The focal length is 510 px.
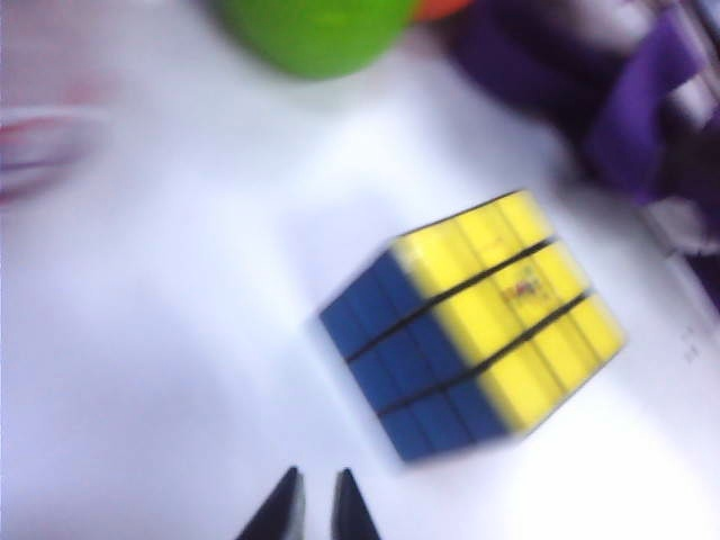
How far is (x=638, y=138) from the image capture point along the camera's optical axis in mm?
234

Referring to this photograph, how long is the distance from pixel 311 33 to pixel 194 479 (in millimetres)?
150

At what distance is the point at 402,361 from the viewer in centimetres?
14.2

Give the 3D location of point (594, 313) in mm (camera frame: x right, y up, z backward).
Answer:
(64, -12, -145)

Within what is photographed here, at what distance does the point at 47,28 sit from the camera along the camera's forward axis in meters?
0.164

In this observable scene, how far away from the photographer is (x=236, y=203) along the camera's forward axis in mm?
172

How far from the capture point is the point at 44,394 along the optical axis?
0.124 meters

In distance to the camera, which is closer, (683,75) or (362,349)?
(362,349)

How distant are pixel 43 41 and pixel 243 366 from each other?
0.398ft

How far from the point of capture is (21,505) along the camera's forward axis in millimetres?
114

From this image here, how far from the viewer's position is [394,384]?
0.487 ft

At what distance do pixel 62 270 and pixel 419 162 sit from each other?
0.474 feet

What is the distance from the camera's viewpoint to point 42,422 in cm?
12.2

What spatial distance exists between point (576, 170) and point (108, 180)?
0.236 m

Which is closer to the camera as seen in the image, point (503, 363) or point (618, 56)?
point (503, 363)

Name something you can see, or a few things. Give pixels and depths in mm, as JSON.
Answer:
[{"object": "cube", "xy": [473, 327], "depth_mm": 124}]

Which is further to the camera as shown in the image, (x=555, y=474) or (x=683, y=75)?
(x=683, y=75)

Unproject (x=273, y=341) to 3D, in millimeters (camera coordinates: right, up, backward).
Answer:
(-30, -22, -158)
